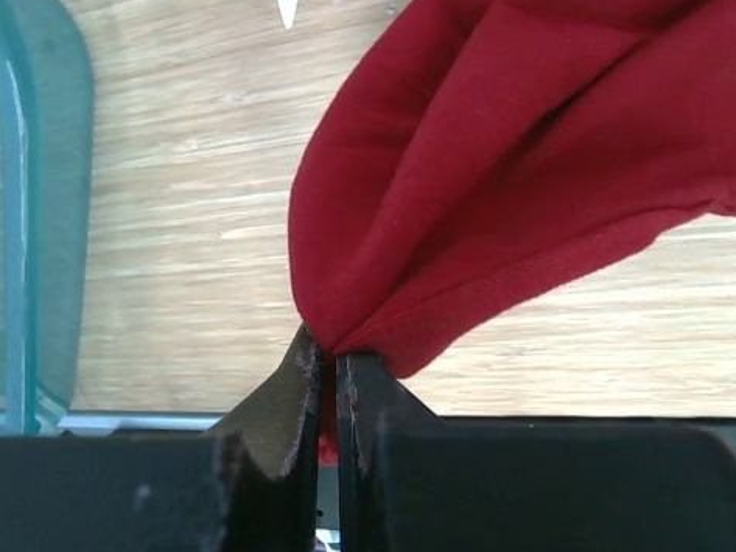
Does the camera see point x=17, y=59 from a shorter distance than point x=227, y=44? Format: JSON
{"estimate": true}
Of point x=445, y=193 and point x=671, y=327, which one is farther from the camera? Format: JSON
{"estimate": "point x=671, y=327"}
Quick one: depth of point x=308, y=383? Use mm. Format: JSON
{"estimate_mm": 104}
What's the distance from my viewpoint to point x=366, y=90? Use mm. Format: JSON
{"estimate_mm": 229}
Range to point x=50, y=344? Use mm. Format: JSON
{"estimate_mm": 324}
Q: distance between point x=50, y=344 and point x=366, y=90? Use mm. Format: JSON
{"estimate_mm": 223}
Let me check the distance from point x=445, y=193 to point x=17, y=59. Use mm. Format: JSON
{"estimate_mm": 167}
